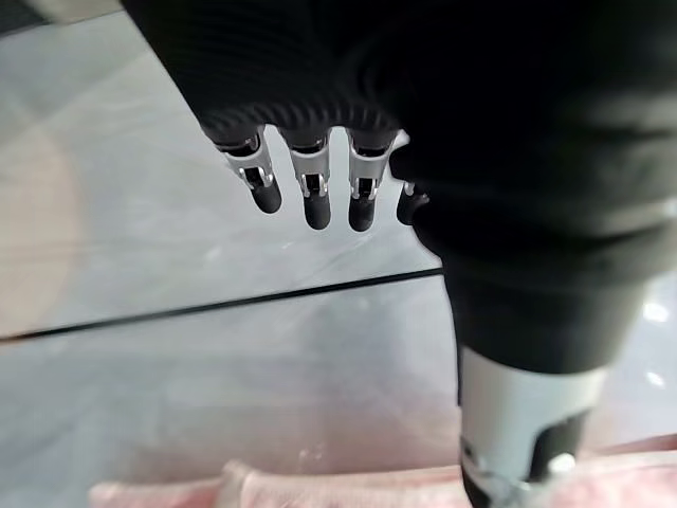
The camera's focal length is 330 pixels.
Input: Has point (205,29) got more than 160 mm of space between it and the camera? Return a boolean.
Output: False
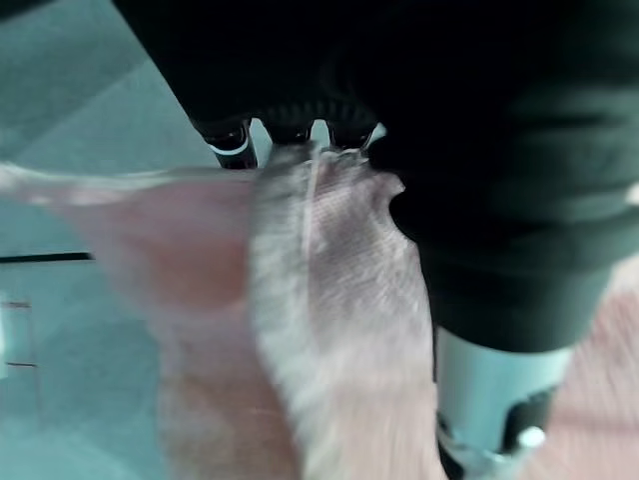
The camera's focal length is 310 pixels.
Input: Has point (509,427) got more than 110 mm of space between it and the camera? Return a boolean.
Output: False
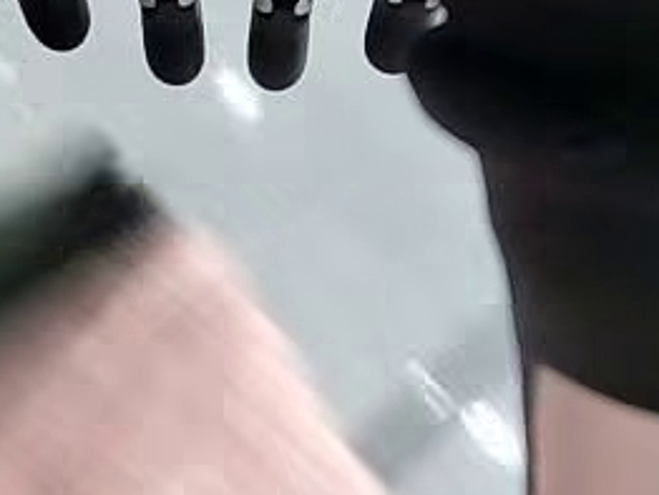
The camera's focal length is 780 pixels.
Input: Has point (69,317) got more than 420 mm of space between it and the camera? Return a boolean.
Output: False
